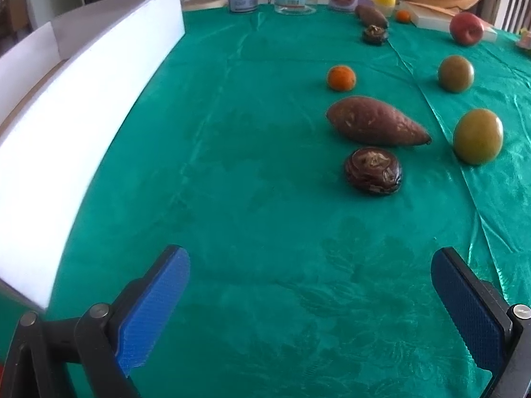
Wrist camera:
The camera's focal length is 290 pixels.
Need depth of the dark wrinkled fruit from the camera. In cm, please. Round it. Reply in plain English.
In camera coordinates, the dark wrinkled fruit has a depth of 21 centimeters.
What's the as-the-crow-flies distance from the red apple @ (467,28) to the sweet potato @ (377,128)? In cm, please. Round it. Reply in plain English.
The vector from the red apple to the sweet potato has a length of 38 centimeters.
Teleop here, how wide is the dark wrinkled fruit so I can set the jaws? In cm, please. Round it. Reply in plain English.
The estimated width of the dark wrinkled fruit is 4 centimeters.
Distance from camera: which is greater, the sweet potato or the red apple? Reply in plain English.
From the camera's viewpoint, the farther of the sweet potato and the red apple is the red apple.
From the camera, how far is the small orange? In cm, please. Round it. Reply in plain English.
The small orange is at a depth of 31 centimeters.
What's the camera's distance to the white tray? In cm, please. Round it. Reply in plain English.
The depth of the white tray is 19 centimeters.
